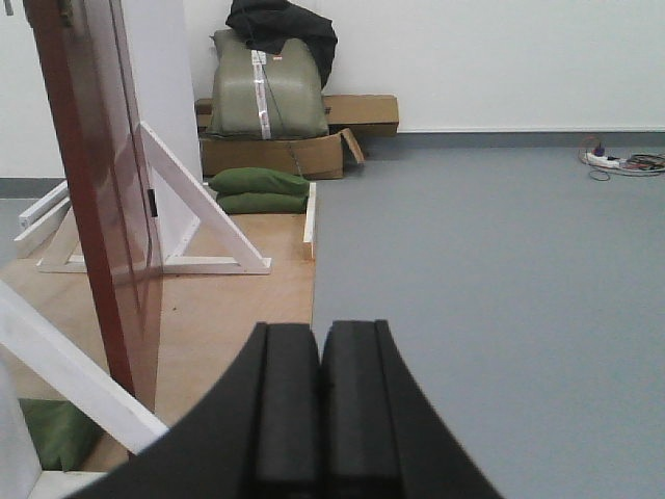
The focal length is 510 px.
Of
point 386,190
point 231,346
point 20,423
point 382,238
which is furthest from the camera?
point 386,190

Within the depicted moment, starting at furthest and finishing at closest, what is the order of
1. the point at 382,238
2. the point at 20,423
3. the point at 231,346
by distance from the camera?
the point at 382,238, the point at 231,346, the point at 20,423

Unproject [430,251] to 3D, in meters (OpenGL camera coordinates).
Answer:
(0.433, -0.090, -2.055)

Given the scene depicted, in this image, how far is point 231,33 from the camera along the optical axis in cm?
282.4

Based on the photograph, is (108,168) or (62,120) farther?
(108,168)

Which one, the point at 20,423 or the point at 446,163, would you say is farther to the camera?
the point at 446,163

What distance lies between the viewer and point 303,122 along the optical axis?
2634 mm

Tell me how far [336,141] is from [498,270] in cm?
115.2

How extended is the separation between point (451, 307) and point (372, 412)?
167.8 centimetres

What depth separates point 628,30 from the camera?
2949 mm

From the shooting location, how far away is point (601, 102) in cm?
314.4

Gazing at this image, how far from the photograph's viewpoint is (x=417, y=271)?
1.91 meters

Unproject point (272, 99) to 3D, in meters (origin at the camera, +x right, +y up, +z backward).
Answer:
(-0.247, 0.650, -2.602)

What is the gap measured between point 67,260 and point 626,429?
182.3cm

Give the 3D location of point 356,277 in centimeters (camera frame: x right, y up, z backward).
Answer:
(12.8, -17.8, -188.2)

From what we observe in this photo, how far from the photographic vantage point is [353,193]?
261.7cm

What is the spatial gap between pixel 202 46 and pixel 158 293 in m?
1.92

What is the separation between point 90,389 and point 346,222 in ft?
4.88

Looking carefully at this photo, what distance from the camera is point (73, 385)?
0.94 metres

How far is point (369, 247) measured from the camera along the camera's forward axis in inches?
81.86

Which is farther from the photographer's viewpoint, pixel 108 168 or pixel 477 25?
pixel 477 25

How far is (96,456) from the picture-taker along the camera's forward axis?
1.16m

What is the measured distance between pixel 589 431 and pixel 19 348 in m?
1.24
